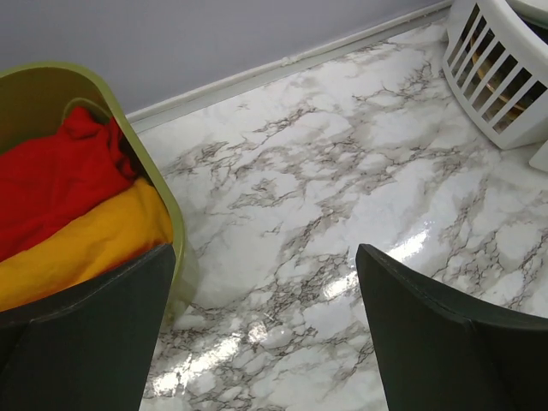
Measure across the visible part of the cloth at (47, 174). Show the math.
Physical size ≈ 9.6 cm
Edge pixels: (27, 141), (74, 217)
Size in pixels = sqrt((74 - 27)^2 + (217 - 141)^2) = 89 px
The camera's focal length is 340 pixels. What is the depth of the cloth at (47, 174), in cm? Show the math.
Distance from the camera = focal length * physical size / size in pixels = 340 * 9.6 / 89 = 36.7 cm
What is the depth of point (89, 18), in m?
0.361
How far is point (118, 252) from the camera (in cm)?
33.1
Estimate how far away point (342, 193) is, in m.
0.452
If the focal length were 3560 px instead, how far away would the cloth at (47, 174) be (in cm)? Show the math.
Distance from the camera = focal length * physical size / size in pixels = 3560 * 9.6 / 89 = 384.0 cm
